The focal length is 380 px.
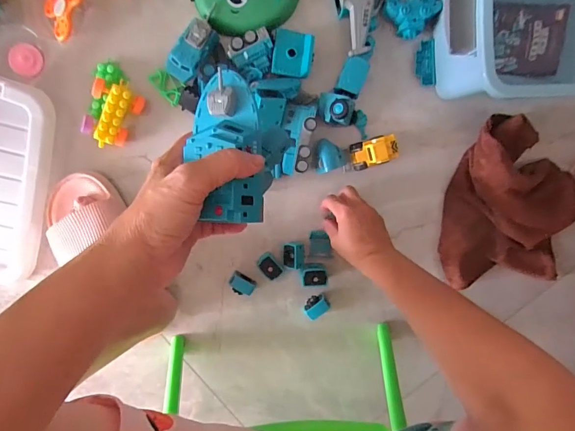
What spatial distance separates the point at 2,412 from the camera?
173 mm

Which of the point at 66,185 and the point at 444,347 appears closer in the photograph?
the point at 444,347

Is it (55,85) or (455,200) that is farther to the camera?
(455,200)

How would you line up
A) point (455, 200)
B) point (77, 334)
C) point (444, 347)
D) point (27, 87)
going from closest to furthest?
point (77, 334)
point (444, 347)
point (27, 87)
point (455, 200)

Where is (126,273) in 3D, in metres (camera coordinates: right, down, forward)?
(-0.092, 0.033, 0.217)

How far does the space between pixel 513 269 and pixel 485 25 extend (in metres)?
0.367

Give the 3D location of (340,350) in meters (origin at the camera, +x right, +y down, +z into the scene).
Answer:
(0.082, 0.211, 0.593)

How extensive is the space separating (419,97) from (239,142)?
383 mm

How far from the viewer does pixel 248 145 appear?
26.3 centimetres

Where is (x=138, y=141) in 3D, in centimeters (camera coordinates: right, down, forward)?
(-21.1, -10.5, 53.8)

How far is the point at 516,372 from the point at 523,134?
374mm

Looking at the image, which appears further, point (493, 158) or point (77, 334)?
point (493, 158)

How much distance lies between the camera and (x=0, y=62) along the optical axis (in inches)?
19.09

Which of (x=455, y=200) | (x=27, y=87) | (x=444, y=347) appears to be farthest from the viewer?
(x=455, y=200)

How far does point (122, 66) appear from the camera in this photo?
529mm

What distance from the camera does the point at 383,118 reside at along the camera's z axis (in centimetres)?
54.8

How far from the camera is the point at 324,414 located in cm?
59.4

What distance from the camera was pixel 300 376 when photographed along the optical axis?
23.28 inches

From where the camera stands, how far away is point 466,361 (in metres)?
0.295

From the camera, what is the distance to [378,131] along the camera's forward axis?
0.549m

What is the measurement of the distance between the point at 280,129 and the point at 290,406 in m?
0.421

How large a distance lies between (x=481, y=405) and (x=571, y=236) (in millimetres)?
445

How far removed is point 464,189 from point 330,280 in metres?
0.233
